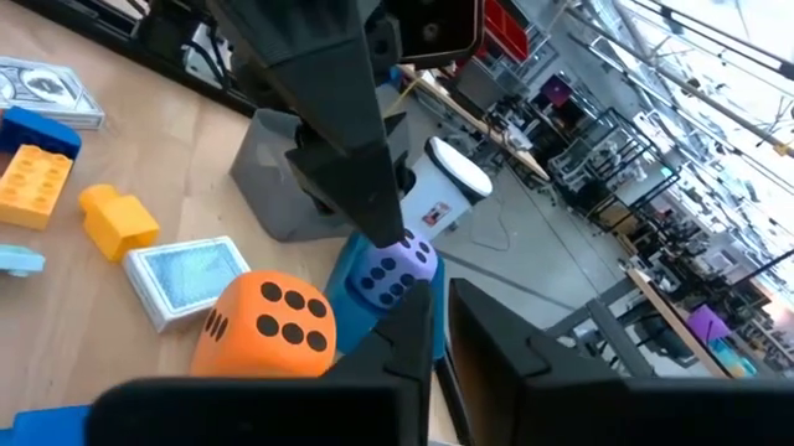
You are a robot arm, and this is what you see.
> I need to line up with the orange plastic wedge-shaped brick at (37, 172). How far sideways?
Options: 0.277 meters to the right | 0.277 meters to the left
0.277 meters to the left
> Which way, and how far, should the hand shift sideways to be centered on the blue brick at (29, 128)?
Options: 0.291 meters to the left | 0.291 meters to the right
0.291 meters to the left
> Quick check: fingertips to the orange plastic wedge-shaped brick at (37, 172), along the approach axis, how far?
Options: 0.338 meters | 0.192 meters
0.192 meters
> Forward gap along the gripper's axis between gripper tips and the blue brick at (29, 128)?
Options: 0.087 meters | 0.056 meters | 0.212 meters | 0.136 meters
0.212 meters
